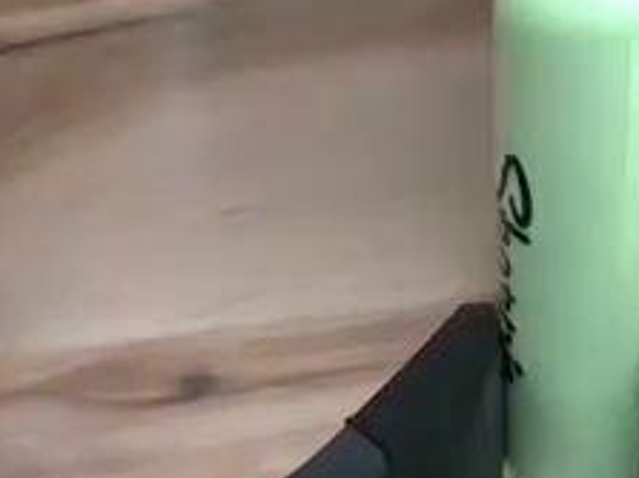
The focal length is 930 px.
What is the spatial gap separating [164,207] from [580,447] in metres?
0.060

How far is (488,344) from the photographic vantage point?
0.304ft

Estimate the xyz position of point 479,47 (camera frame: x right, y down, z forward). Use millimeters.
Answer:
(18, -22, 102)

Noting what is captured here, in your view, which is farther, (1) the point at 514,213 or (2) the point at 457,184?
(2) the point at 457,184

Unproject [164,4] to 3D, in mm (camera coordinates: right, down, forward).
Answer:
(-17, -27, 111)

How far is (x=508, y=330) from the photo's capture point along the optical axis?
0.305 feet

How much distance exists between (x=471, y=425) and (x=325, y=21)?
52 mm

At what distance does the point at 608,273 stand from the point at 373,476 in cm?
3.2

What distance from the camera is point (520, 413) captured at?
9.5cm

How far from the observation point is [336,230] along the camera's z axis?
0.383ft

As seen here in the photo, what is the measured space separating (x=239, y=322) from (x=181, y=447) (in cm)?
2.3

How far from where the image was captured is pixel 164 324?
0.424ft

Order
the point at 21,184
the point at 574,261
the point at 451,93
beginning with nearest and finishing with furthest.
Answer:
the point at 574,261, the point at 451,93, the point at 21,184

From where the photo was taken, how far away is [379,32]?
10.5cm

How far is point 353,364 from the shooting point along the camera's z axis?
0.408ft

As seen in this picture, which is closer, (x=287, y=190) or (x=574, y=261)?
(x=574, y=261)

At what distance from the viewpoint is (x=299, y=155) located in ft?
0.374

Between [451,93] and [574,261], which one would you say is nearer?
[574,261]

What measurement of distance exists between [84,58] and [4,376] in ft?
0.162

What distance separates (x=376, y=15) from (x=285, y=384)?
0.052 metres

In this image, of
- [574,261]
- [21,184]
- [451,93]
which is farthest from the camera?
[21,184]

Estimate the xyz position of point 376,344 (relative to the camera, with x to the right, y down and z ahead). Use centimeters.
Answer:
(0.8, 1.4, 12.2)

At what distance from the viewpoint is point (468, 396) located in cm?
8.0
